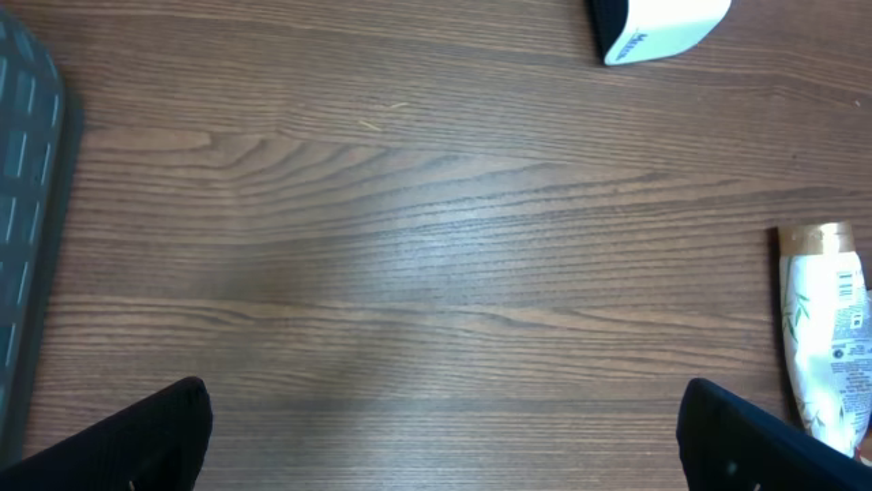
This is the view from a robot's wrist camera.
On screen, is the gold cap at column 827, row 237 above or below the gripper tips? above
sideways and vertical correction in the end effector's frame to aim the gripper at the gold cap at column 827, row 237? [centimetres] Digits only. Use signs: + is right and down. [31.6, 7.7]
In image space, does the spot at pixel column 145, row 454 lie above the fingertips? no
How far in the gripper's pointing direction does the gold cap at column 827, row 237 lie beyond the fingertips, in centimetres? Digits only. 25.2
